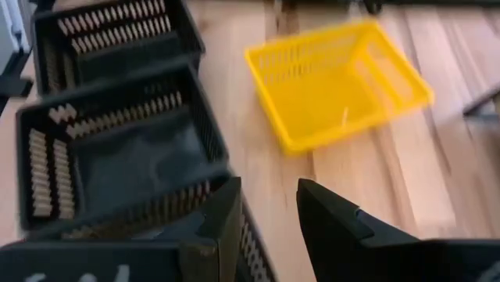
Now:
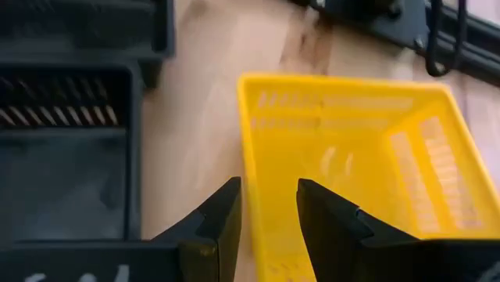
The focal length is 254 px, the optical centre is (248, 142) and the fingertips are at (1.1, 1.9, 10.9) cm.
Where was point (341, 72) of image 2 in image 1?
[308, 31]
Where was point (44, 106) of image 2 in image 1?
[139, 103]
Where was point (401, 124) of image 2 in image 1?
[356, 54]
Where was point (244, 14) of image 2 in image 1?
[233, 18]
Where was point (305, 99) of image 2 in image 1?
[289, 54]
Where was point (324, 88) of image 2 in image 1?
[300, 44]
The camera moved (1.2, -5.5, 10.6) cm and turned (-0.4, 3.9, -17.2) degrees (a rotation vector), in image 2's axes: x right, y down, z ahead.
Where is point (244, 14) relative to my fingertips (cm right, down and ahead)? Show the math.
In image 1: (233, 18)
Lens distortion: small
Corrected for the turn = (233, 18) rotated by (0.4, -3.9, 17.2) degrees = (254, 14)
Parallax in x = 254 - 244 = 10 px
Pixels from centre = 254 - 248 = 6 px
Depth = (focal length × move right - pixels from centre × move ahead) / parallax = (254 × 1.2 - 6 × 10.6) / 10 = (304.8 - 63.6) / 10 = 241.2 / 10 = 24.1 cm
Right of the camera = (x - centre x) × depth / focal length = (244 - 248) × 24.1 / 254 = -0.4 cm
Down from the camera = (y - centre y) × depth / focal length = (14 - 142) × 24.1 / 254 = -12.1 cm
Offset = (right, down, depth) - fingertips = (-0.4, -12.1, 24.1) - (1.1, 1.9, 10.9) = (-1.5, -14.0, 13.2) cm
If I closed now, would that point be between the fingertips? no
